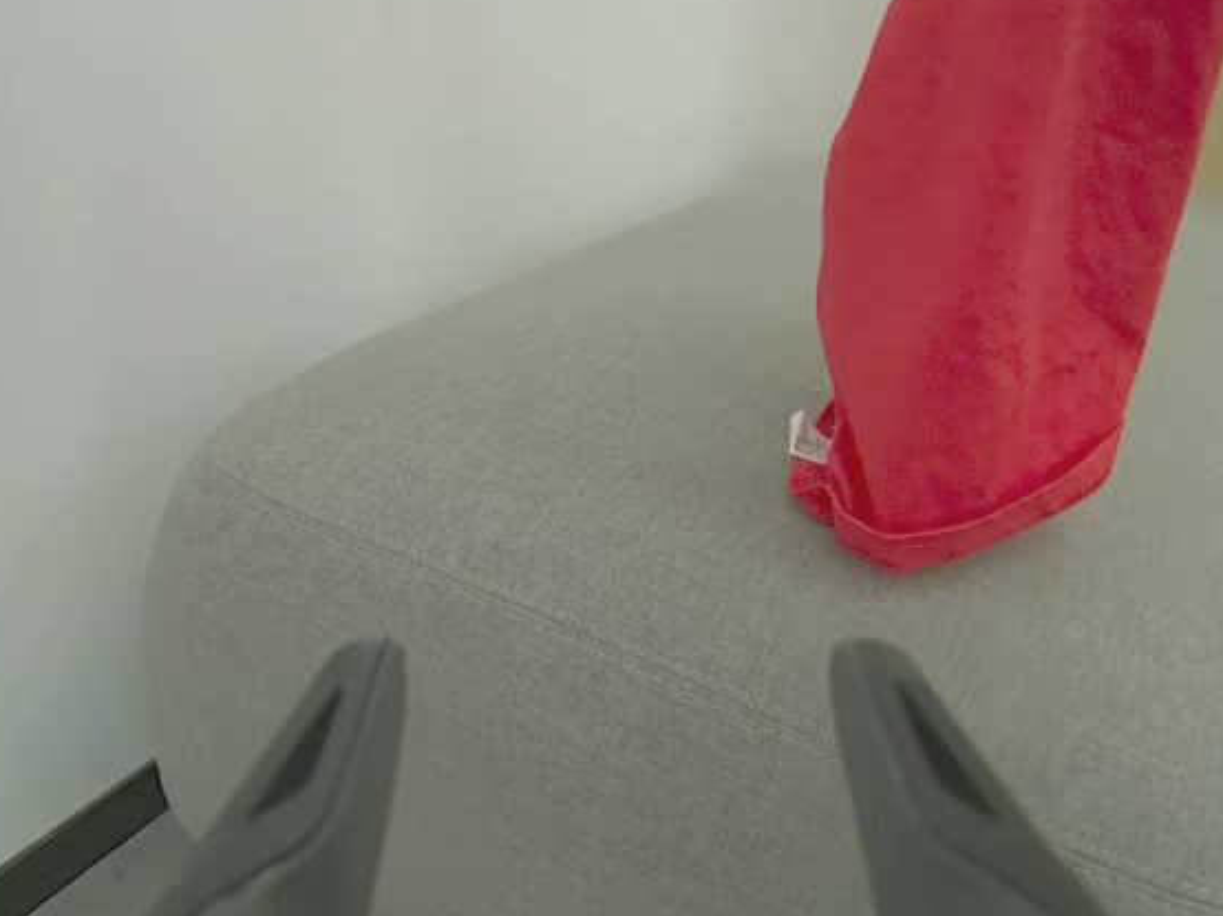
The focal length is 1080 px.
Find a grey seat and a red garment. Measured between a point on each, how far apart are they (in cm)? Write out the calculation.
Grey seat: at (594, 482), depth ≈ 44.4 cm
Red garment: at (1018, 197), depth ≈ 33.5 cm
Gap across the image ≈ 16.0 cm
Depth gap = 44.4 - 33.5 = 10.9 cm
Straight-line distance = √(gap across the image² + depth gap²) = √(16.0² + 10.9²) = 19.4 cm
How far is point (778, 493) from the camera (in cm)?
44.2
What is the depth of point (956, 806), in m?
0.083
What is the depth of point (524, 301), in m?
0.614
